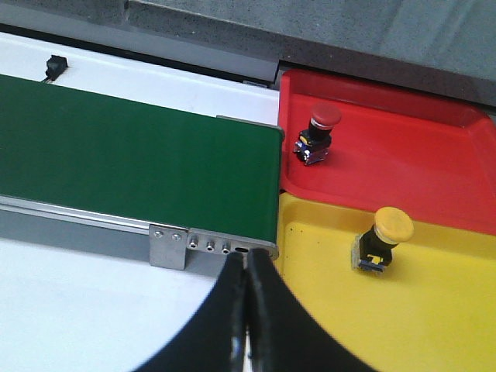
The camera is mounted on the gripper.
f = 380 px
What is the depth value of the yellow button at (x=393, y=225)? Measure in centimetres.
35.6

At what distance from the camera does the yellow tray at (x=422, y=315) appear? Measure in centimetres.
38.3

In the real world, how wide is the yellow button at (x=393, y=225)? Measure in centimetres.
3.5

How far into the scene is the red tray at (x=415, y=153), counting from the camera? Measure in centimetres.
54.8

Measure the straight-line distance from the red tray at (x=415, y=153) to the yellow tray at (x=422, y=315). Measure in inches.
9.7

